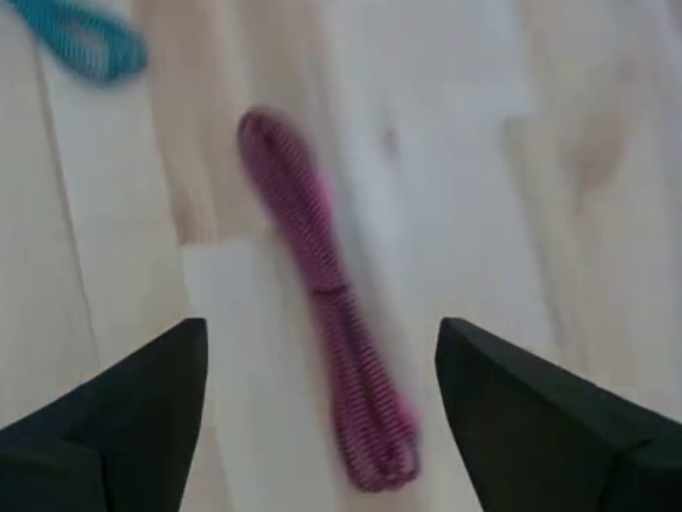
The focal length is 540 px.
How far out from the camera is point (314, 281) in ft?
0.741

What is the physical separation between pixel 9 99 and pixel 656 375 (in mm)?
312

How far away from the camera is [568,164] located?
10.10 inches

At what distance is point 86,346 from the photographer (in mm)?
217

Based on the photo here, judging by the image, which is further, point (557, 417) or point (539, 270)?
point (539, 270)

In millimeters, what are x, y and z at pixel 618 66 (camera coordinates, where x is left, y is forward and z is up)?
(-128, 264, 88)

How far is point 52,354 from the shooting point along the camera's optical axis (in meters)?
0.215

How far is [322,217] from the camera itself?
8.93 inches

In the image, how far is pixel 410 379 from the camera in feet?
0.783

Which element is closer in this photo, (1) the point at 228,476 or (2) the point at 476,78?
(1) the point at 228,476

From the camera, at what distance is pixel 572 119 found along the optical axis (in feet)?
0.847

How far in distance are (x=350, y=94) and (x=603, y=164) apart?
12.0 centimetres

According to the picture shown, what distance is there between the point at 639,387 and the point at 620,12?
6.83 inches

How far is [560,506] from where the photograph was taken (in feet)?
0.235

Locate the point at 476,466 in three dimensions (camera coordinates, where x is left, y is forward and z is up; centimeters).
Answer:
(-2.2, 9.1, -3.5)

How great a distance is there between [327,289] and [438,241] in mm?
56

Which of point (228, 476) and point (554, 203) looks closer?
point (228, 476)

